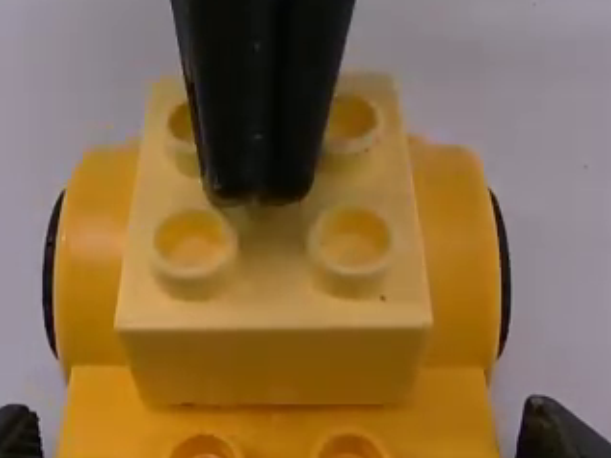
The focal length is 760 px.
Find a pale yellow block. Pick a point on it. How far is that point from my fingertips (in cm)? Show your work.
Where the fingertips would meet: pixel (275, 445), depth: about 9.5 cm
Pale yellow block: pixel (272, 358), depth: about 7.7 cm
Forward = object depth - fingertip depth = 7.7 - 9.5 = -1.8 cm
Right of the fingertips: about 0.0 cm
Down from the fingertips: about -1.5 cm
Distance = sqrt(forward^2 + right^2 + down^2) = sqrt((-1.8)^2 + 0.0^2 + (-1.5)^2) = 2.3 cm
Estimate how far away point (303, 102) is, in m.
0.071
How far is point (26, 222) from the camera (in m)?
0.135
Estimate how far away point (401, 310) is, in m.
0.074
